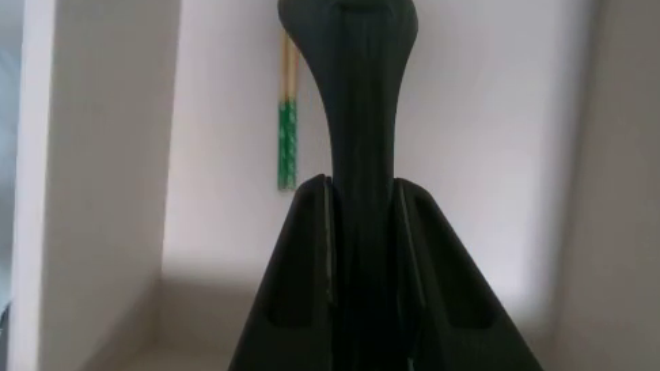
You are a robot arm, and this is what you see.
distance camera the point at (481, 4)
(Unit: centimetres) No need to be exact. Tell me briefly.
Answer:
34 centimeters or so.
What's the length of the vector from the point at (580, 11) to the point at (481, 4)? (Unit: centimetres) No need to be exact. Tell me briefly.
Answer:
Around 7 centimeters.
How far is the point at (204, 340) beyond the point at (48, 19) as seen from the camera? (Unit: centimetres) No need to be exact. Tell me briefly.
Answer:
13 centimeters.
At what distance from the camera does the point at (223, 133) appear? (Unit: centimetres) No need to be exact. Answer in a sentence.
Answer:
It's roughly 37 centimeters from the lens.
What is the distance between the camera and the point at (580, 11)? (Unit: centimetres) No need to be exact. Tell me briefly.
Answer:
Estimated at 33 centimeters.
